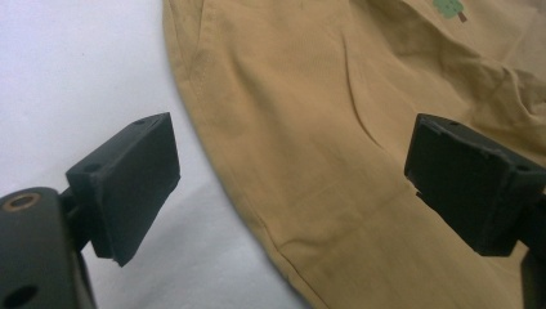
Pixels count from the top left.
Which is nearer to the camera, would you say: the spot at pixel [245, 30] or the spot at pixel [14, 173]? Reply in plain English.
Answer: The spot at pixel [14, 173] is nearer the lens.
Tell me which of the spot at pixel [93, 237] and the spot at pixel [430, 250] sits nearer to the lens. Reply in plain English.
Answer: Going with the spot at pixel [93, 237].
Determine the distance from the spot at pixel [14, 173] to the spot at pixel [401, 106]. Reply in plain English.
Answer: Close to 19.7cm.
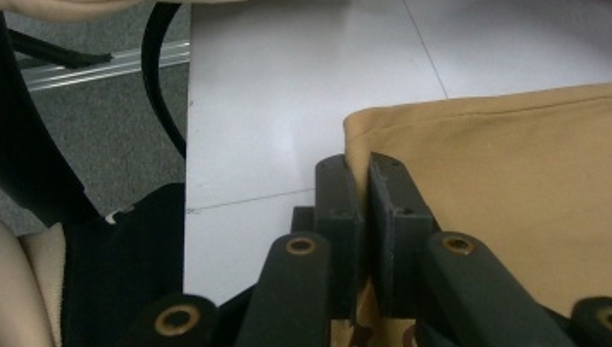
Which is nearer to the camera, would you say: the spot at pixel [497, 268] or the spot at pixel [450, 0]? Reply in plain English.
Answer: The spot at pixel [497, 268] is nearer the lens.
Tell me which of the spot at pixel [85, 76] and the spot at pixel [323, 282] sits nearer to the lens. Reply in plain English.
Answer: Going with the spot at pixel [323, 282].
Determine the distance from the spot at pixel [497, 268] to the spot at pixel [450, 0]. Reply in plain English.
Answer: Close to 15.9cm.
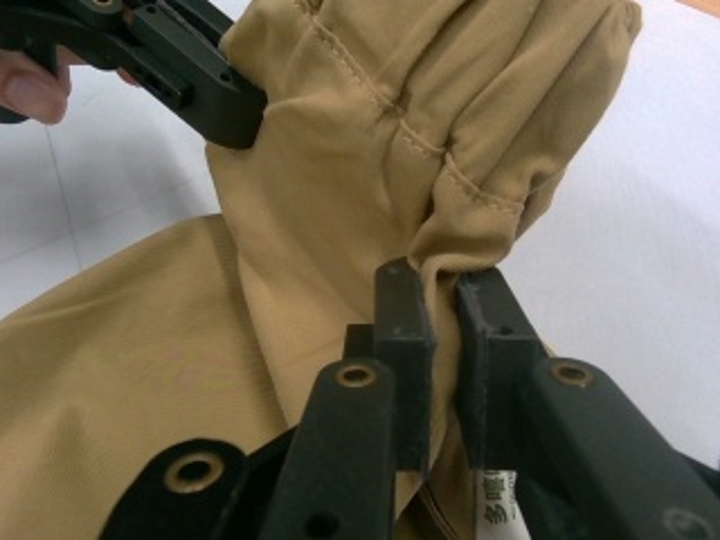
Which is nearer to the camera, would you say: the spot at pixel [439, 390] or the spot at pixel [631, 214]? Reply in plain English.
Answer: The spot at pixel [439, 390] is nearer the lens.
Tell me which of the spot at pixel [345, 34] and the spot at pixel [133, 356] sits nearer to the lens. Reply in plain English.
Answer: Going with the spot at pixel [345, 34].
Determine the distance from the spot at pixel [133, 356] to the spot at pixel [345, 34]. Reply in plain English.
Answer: Close to 14.3cm.
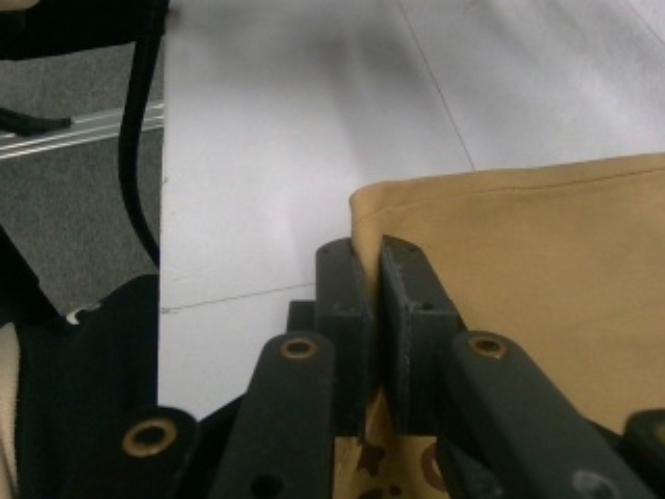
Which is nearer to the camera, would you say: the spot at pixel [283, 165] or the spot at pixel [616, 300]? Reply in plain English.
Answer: The spot at pixel [616, 300] is nearer the lens.
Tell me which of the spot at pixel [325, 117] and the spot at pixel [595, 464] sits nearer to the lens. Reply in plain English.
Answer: Going with the spot at pixel [595, 464].
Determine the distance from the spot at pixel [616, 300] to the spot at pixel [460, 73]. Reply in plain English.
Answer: Close to 10.8cm.
